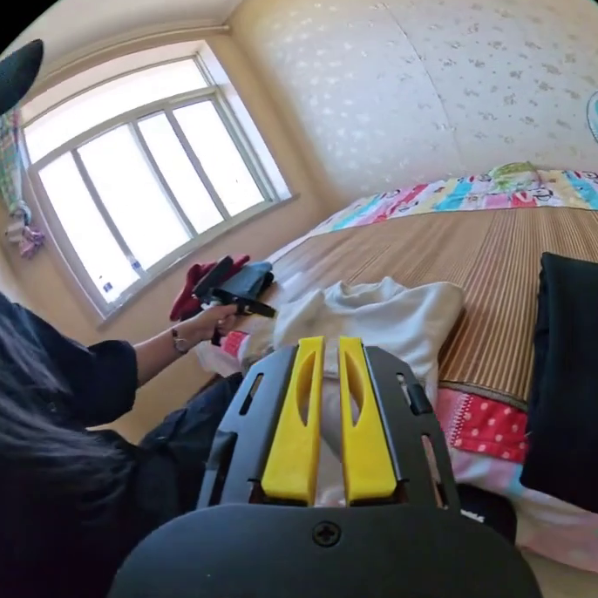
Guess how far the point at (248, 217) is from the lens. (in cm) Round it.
203 cm.

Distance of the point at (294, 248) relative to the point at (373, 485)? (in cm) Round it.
146 cm.

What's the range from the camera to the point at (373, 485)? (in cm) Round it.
5 cm.

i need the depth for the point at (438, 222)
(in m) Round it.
0.79 m.

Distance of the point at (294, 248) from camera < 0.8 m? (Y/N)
N.

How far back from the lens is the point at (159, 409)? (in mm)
1549 mm.

